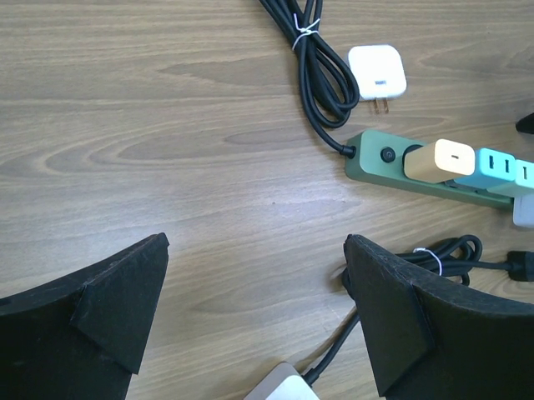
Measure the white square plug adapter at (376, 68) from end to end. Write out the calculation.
Real size: about 5.8 cm
Opposite edges: (371, 45), (384, 99)
Apparent size = sqrt((384 - 371)^2 + (99 - 45)^2) = 56 px
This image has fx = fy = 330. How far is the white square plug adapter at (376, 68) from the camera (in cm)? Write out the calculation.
Depth = focal length * real size / apparent size = 330 * 5.8 / 56 = 34.2 cm
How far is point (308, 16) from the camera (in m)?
0.310
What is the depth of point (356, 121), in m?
0.349
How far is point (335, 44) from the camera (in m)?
0.355
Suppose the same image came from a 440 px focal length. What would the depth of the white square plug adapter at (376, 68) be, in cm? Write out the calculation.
Depth = focal length * real size / apparent size = 440 * 5.8 / 56 = 45.6 cm
